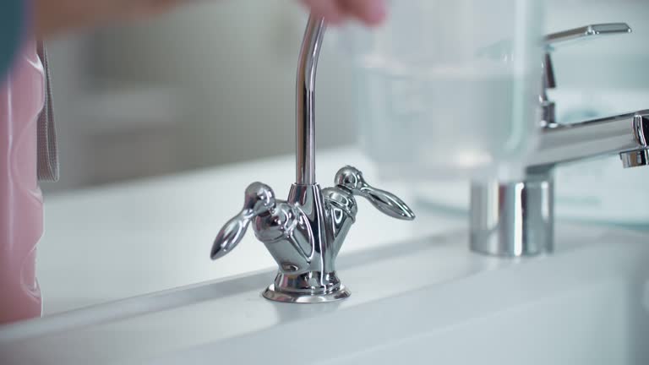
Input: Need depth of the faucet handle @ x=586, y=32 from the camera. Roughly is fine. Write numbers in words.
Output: Eighty-six centimetres.
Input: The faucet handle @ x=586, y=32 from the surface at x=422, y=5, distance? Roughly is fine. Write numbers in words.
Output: Twenty-four centimetres.
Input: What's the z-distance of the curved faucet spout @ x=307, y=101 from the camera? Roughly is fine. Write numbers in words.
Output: Seventy-eight centimetres.
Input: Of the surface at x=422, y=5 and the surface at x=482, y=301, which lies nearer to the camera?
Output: The surface at x=422, y=5.
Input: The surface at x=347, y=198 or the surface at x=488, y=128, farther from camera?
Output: The surface at x=347, y=198.
